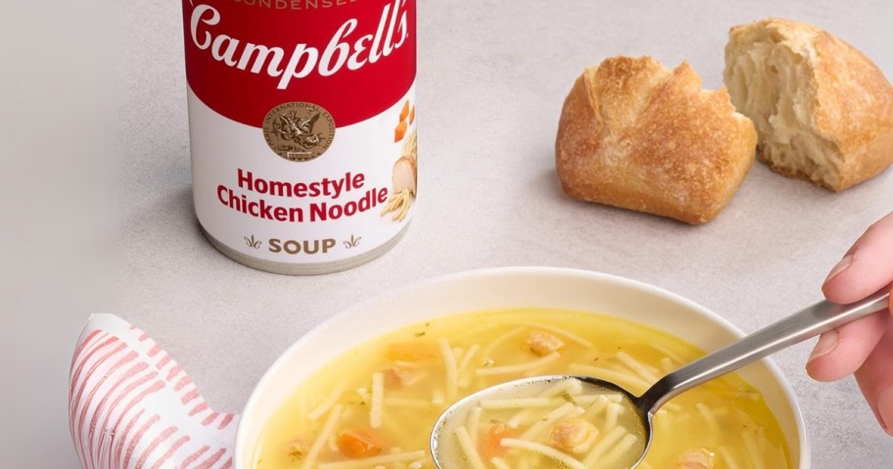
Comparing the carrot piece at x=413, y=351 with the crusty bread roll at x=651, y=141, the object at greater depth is the crusty bread roll.
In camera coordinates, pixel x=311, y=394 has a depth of 513 millimeters.
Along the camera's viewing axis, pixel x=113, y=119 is 681 millimeters out.
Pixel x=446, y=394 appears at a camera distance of 515 millimeters.
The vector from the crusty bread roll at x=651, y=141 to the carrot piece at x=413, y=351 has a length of 130 millimeters.
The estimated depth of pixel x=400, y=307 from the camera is 526 millimeters.
